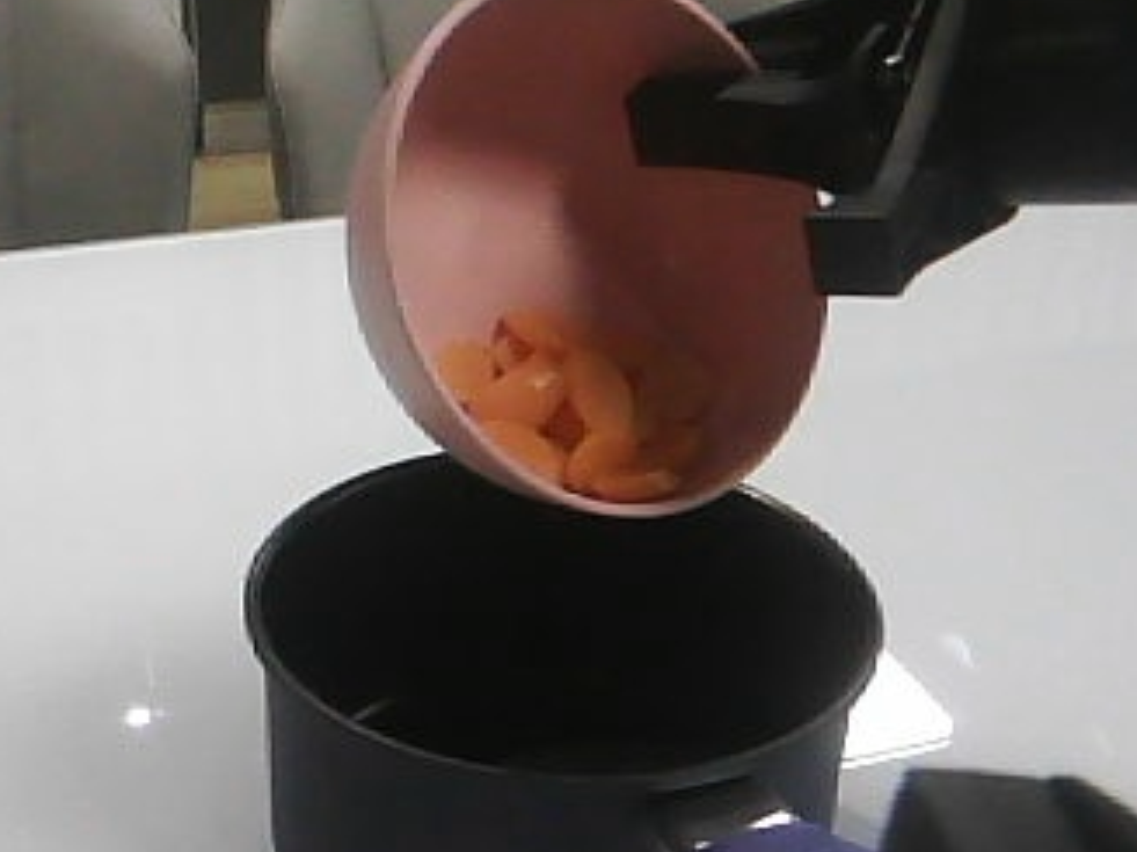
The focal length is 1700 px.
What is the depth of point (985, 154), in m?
0.39
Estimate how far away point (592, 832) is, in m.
0.40
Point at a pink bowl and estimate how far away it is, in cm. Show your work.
Position in the image: (502, 193)
Edge pixels: (463, 2), (700, 501)
Span in pixels = √((700 − 463)² + (501 − 2)²) = 552 px
Real span ≈ 13.3 cm
Depth = focal length × real span ÷ span in pixels = 1700 × 13.3 ÷ 552 = 41.0 cm
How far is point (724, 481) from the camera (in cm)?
41.4
